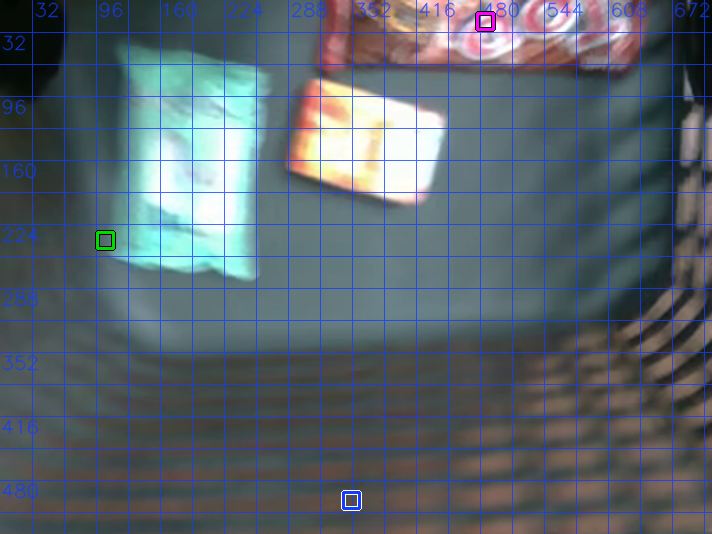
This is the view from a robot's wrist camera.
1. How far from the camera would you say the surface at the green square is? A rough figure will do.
42 cm.
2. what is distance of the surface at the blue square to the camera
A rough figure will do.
28 cm.
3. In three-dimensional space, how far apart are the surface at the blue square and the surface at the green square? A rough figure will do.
24 cm.
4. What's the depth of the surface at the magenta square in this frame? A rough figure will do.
36 cm.
